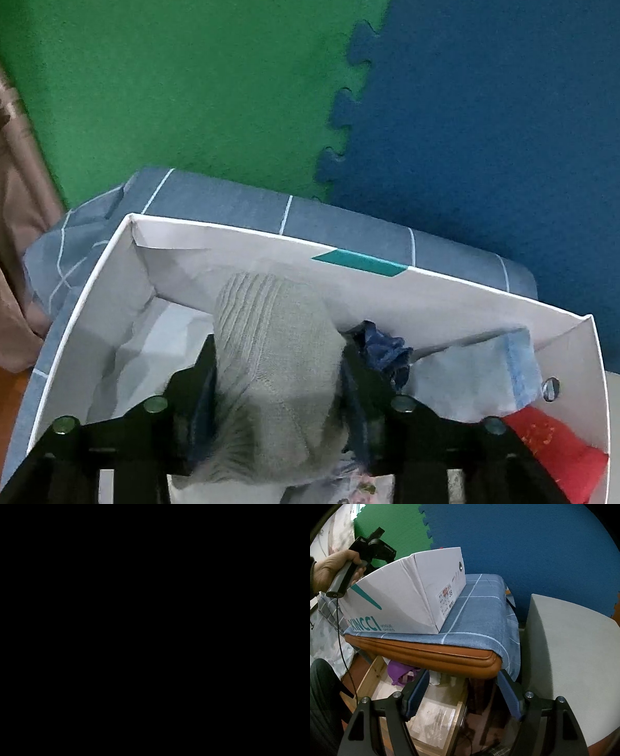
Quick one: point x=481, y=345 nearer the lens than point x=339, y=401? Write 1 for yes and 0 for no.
0

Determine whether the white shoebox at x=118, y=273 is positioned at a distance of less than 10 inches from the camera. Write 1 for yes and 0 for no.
1

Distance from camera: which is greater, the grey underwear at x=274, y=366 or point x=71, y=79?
point x=71, y=79

